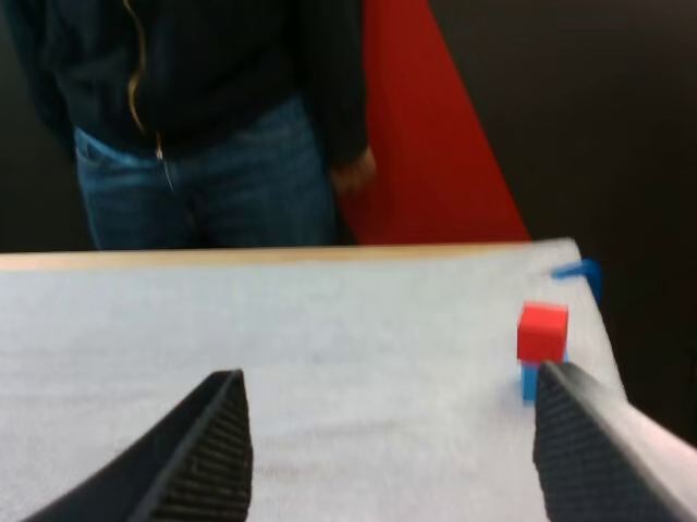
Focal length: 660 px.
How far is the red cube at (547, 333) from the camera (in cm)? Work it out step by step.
True span ≈ 3.9 cm
Edge pixels: (519, 332), (567, 335)
Apparent span = √((567 − 519)² + (335 − 332)²) = 48 px
Depth = focal length × true span / apparent span = 660 × 3.9 / 48 = 53.6 cm
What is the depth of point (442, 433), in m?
0.584
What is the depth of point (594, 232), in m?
1.100
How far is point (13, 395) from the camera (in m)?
0.680
